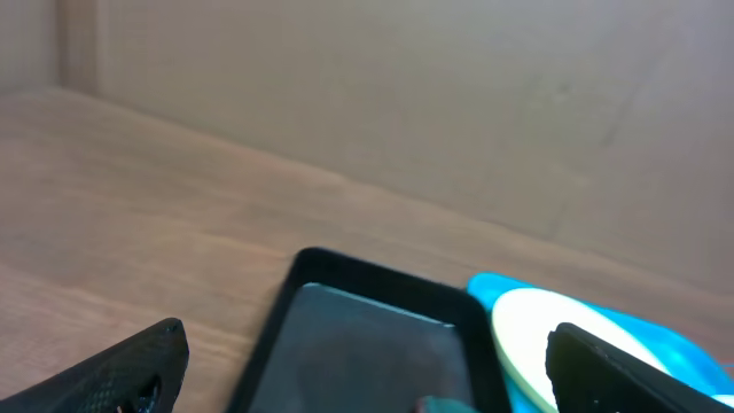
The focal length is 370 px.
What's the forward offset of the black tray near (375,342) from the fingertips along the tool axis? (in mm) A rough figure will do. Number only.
174
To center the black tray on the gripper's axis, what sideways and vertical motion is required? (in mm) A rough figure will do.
right 7 and down 181
